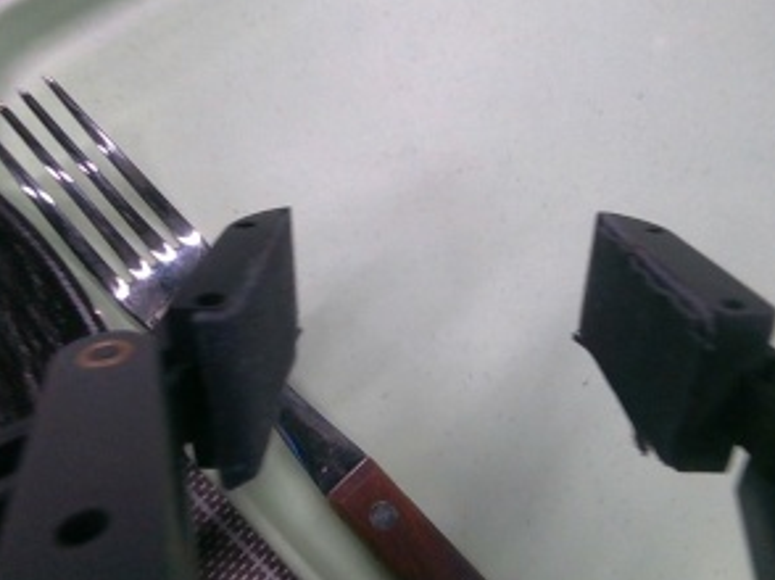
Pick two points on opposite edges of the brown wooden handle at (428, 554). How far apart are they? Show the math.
True span ≈ 1.3 cm
Edges: (402, 579), (446, 538)
Span in pixels = sqrt((446 - 402)^2 + (579 - 538)^2) = 60 px
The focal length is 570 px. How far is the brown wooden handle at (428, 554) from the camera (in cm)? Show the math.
Distance = focal length * true span / span in pixels = 570 * 1.3 / 60 = 12.3 cm
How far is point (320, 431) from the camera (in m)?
0.129
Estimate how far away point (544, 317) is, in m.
0.147
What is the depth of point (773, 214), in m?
0.168
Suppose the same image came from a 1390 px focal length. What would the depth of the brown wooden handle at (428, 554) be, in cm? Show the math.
Distance = focal length * true span / span in pixels = 1390 * 1.3 / 60 = 30.1 cm
